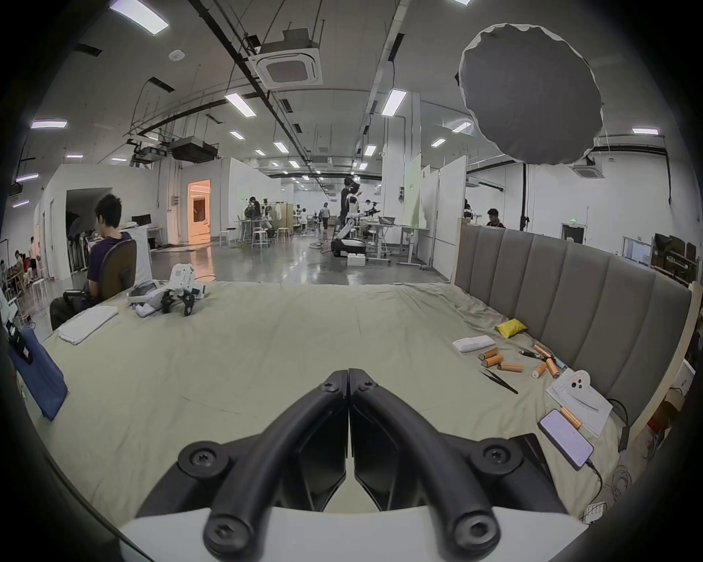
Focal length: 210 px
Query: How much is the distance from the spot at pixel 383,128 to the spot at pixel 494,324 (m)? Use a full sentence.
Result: Going straight from the spot at pixel 383,128 to the spot at pixel 494,324 covers 7.01 meters.
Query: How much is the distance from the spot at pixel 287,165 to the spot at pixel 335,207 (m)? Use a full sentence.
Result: Going straight from the spot at pixel 287,165 to the spot at pixel 335,207 covers 2.47 meters.
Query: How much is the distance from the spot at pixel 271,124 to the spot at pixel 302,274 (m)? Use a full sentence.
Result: Going straight from the spot at pixel 271,124 to the spot at pixel 302,274 covers 5.90 meters.
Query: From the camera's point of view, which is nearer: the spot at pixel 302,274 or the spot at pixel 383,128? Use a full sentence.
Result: For the spot at pixel 302,274 versus the spot at pixel 383,128, closer to the camera is the spot at pixel 302,274.
